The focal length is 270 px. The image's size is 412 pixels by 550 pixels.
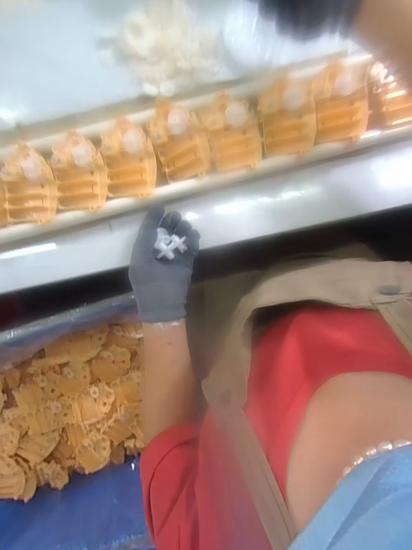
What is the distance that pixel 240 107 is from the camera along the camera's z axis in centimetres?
35.3

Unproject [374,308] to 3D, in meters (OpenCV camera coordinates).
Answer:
(0.128, 0.025, 0.200)

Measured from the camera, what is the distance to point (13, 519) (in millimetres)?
627

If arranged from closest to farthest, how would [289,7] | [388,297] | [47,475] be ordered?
[388,297] → [289,7] → [47,475]

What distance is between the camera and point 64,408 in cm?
64.6

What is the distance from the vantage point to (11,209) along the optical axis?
0.375 m

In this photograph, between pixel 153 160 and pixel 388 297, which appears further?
pixel 153 160

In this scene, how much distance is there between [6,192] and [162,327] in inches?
11.04

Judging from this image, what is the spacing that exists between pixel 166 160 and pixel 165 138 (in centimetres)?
2.8

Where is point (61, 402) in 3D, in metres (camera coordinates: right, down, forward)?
(-0.332, 0.293, 0.641)

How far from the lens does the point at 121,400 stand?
2.031ft

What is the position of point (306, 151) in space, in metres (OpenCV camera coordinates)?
(0.135, -0.166, 0.354)

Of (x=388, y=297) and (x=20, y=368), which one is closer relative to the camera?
(x=388, y=297)

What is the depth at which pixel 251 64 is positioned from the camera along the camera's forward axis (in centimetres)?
37.4

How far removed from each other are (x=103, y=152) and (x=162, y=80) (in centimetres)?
13.9

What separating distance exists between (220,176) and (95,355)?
1.656ft

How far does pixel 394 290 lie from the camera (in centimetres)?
20.8

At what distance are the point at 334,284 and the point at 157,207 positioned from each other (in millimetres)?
232

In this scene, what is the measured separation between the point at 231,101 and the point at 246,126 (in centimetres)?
3.7

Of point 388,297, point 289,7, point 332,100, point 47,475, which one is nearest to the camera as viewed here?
point 388,297

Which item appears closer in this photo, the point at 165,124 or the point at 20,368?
the point at 165,124

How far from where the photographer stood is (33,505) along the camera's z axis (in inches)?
25.50

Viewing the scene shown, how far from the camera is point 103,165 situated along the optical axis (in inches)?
14.26
